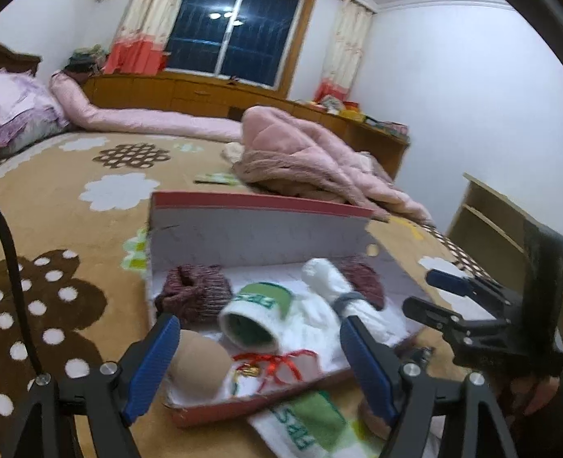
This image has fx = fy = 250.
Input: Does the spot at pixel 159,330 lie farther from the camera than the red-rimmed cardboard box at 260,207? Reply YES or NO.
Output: NO
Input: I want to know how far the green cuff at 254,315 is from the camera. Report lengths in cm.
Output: 16.9 centimeters
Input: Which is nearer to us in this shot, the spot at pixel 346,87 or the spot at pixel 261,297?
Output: the spot at pixel 261,297
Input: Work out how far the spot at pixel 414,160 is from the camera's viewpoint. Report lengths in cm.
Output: 185.3 centimeters
